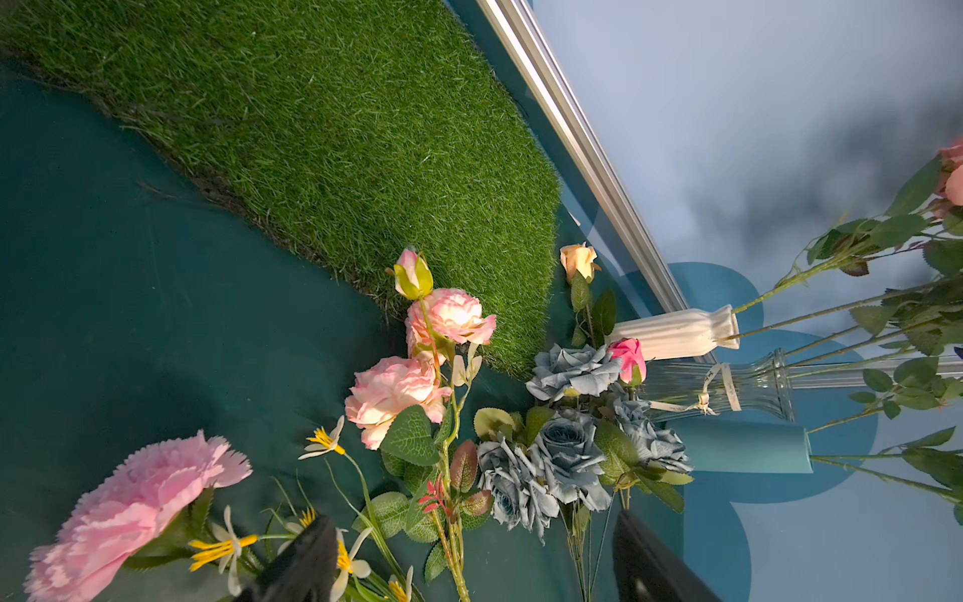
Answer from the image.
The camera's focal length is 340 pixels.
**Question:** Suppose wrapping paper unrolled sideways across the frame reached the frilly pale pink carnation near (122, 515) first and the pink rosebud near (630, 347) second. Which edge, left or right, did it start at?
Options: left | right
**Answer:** left

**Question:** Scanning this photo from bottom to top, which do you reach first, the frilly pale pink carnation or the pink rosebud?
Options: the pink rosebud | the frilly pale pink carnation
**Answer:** the frilly pale pink carnation

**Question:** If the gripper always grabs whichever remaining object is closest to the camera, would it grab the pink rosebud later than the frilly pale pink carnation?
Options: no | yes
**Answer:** yes

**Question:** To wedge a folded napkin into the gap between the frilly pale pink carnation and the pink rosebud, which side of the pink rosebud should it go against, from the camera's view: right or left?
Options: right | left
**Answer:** left

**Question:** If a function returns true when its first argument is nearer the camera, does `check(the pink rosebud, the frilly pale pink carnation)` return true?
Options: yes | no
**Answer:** no

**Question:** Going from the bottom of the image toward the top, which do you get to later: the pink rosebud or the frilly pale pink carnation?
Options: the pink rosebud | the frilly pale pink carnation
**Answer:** the pink rosebud

